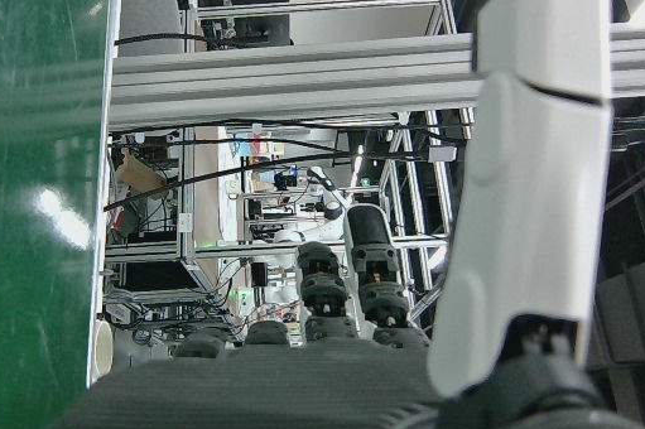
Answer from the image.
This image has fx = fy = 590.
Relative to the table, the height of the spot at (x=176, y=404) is 91 mm.
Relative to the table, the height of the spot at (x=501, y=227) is 133 mm.
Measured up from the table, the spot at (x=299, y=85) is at 126 mm.
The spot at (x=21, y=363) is 0 mm above the table.
